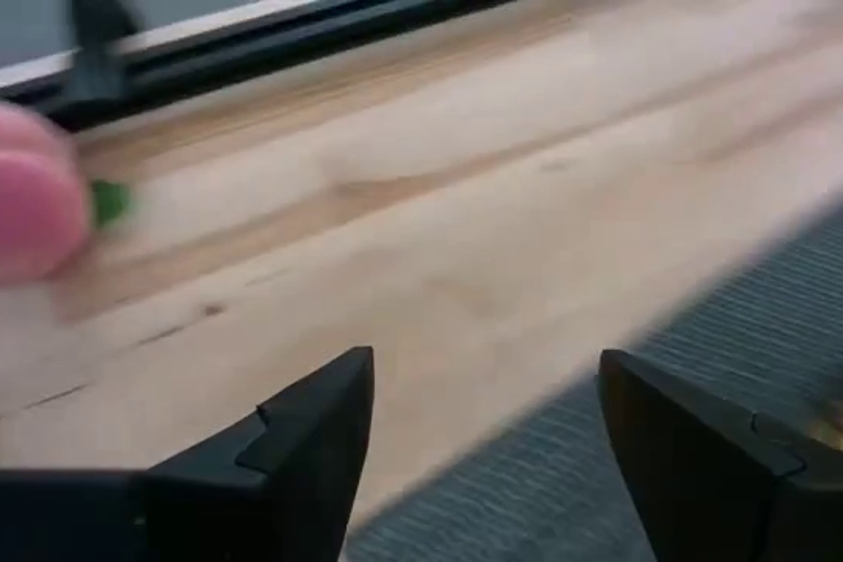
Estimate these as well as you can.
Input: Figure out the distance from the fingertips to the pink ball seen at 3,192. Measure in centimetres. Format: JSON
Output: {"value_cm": 19.9}
